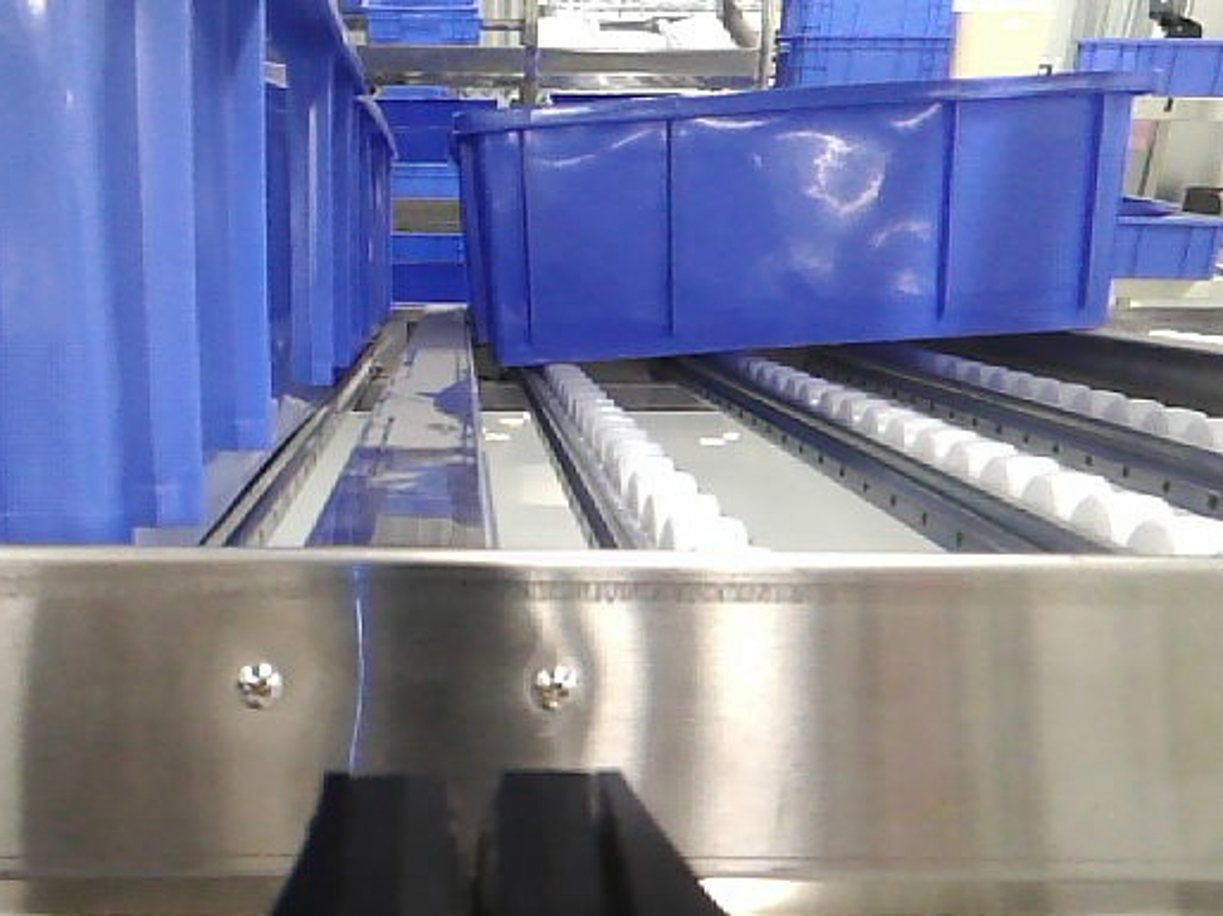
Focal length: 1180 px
The length of the tilted blue bin is what? Roughly 44.4 cm.
The white rollers and the tilted blue bin: which of them is farther from the lens? The tilted blue bin.
Work out how far the shelf rail is from the tilted blue bin. Roughly 67.5 cm.
Would the tilted blue bin go between two walls 30 cm apart? Yes.
